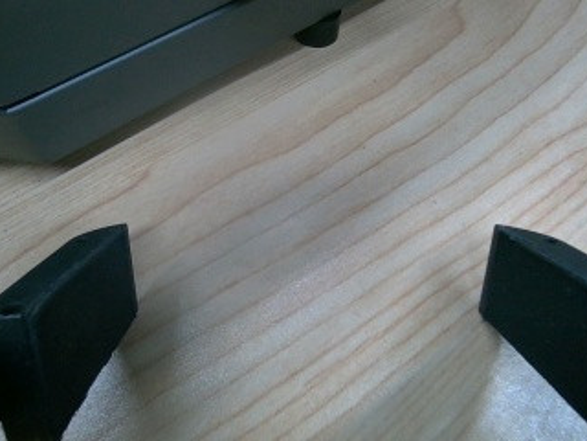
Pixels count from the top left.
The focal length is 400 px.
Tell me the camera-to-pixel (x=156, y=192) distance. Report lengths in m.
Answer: Estimated at 0.167 m.
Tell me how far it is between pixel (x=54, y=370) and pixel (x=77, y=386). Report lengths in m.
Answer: About 0.009 m, straight-line.
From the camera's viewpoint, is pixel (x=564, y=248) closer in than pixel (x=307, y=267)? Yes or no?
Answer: Yes.
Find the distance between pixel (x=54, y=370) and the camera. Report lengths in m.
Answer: It's about 0.070 m away.
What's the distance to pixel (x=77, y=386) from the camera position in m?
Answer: About 0.077 m.
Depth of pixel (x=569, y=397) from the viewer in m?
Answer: Looks like 0.083 m.
